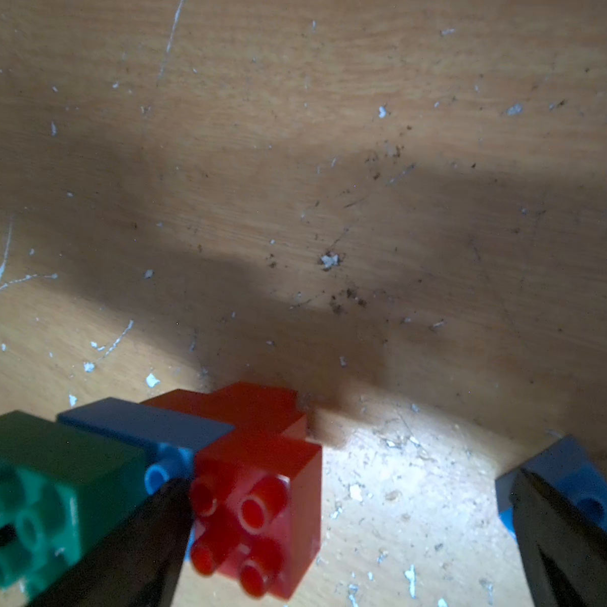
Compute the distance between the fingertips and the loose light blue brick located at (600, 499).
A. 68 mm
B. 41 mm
A
